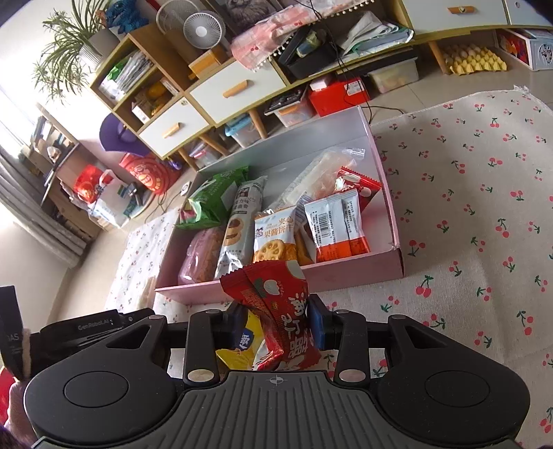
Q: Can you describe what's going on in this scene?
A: A black gripper reaches over a bed with a pale floral cover, holding or touching a red and dark wrapped packet. Just beyond it is an open box filled with assorted snack packets. Drawers, shelves and household items fill the background, along with a potted plant.
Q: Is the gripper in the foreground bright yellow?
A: No, the gripper is black.
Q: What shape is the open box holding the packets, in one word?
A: Rectangular
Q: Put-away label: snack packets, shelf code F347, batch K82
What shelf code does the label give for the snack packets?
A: Shelf code F347
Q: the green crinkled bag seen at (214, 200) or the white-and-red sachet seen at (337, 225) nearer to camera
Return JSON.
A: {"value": "white-and-red sachet"}
